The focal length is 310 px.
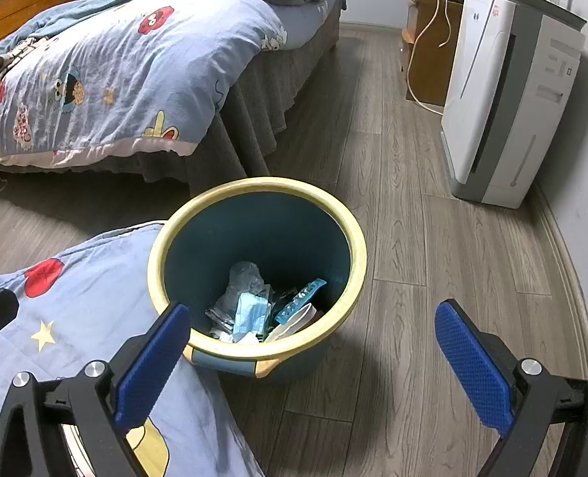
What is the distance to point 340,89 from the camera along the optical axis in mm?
1288

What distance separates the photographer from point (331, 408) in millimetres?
461

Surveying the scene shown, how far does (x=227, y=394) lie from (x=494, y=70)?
861mm

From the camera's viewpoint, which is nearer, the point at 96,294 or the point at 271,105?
the point at 96,294

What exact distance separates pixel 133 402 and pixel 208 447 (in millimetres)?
245

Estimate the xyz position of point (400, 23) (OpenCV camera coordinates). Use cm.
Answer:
(95.8, -197.2, 216.7)

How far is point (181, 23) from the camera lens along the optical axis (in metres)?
0.38

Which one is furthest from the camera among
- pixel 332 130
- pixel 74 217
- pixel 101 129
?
pixel 332 130

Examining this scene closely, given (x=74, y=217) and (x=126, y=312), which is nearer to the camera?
(x=126, y=312)

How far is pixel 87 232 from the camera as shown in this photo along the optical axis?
2.462ft

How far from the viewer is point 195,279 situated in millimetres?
449

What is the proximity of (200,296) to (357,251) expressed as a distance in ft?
0.88

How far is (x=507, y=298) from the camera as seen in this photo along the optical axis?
1.843ft

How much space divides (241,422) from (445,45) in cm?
138.9

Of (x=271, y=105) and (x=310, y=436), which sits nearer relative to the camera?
(x=310, y=436)

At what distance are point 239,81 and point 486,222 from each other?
707 mm

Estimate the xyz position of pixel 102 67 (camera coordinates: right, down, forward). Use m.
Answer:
(-0.412, -0.349, 0.471)

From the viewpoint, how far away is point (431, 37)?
93.8cm

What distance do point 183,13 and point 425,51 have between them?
3.365ft

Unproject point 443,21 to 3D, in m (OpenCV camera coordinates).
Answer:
(0.580, -0.854, 0.863)

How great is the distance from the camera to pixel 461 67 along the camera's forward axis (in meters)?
0.70

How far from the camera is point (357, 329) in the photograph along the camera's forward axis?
55.8 centimetres

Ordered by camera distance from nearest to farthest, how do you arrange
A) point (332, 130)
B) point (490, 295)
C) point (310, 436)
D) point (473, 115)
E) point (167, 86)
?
point (167, 86) → point (310, 436) → point (490, 295) → point (473, 115) → point (332, 130)
